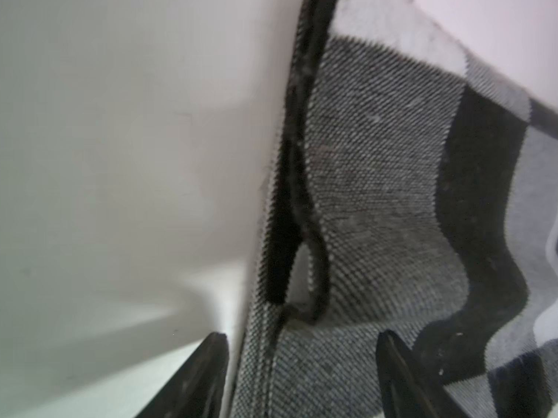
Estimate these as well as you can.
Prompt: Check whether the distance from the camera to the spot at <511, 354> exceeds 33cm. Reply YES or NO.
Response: NO

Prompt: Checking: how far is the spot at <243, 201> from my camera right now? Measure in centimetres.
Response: ~10.2cm

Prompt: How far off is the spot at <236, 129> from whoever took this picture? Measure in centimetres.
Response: ~9.6cm

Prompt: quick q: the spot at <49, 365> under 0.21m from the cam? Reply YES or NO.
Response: YES

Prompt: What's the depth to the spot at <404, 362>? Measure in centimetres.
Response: ~7.2cm

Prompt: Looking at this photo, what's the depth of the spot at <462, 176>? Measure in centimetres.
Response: ~12.2cm

